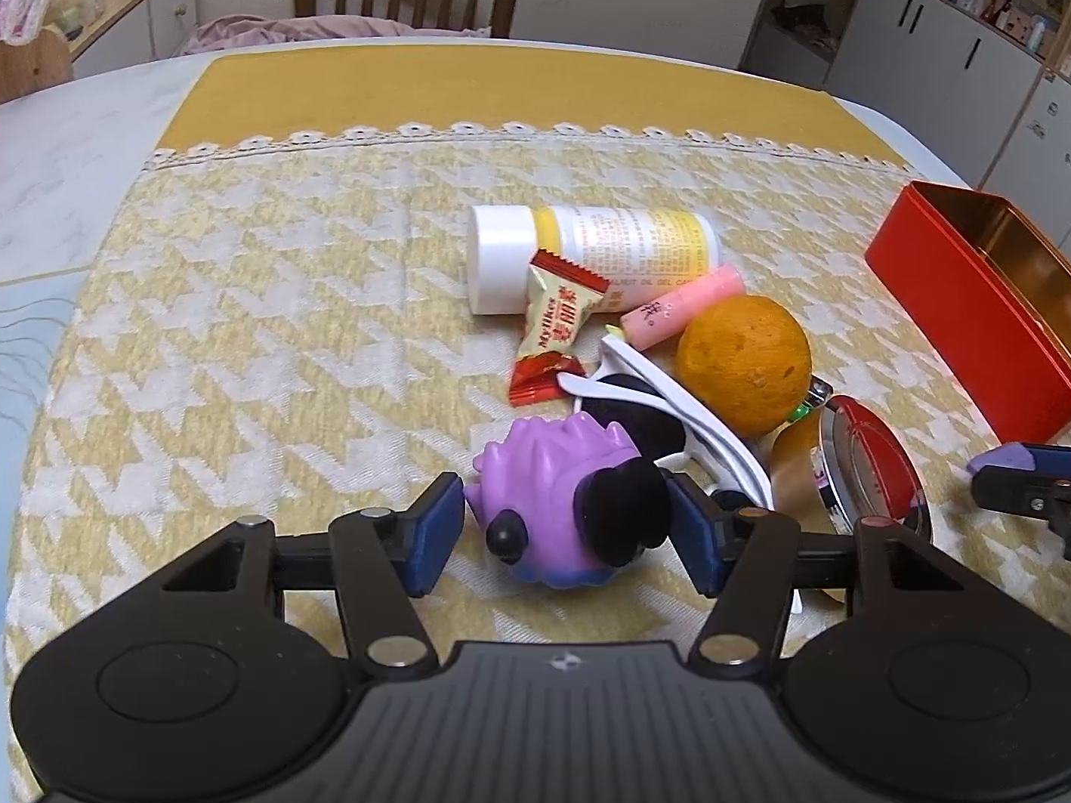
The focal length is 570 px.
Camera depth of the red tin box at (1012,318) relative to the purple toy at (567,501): farther.
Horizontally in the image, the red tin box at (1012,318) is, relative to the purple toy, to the right.
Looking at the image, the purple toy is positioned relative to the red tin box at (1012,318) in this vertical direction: down.
